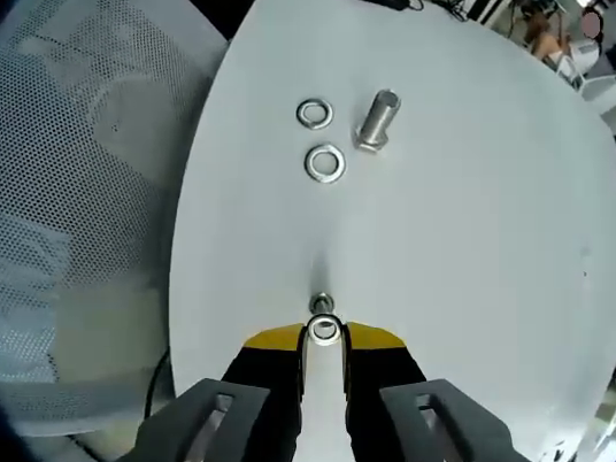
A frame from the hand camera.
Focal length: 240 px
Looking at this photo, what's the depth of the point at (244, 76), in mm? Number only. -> 225
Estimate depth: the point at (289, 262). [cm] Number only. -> 20.2
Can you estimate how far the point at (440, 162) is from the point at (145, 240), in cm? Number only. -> 31.5
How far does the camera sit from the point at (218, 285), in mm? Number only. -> 199
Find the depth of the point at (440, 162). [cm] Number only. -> 21.4
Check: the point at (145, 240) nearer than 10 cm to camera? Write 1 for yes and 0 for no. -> 0
